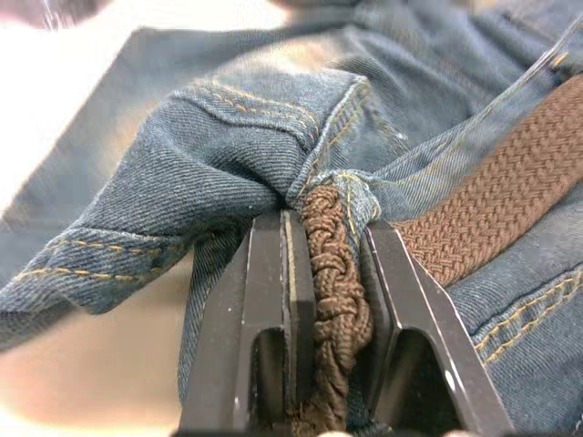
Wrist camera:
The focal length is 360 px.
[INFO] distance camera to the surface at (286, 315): 58 mm
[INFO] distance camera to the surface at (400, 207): 111 mm
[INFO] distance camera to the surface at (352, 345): 61 mm
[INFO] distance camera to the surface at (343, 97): 112 mm
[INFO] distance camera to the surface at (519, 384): 83 mm
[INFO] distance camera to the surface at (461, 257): 96 mm
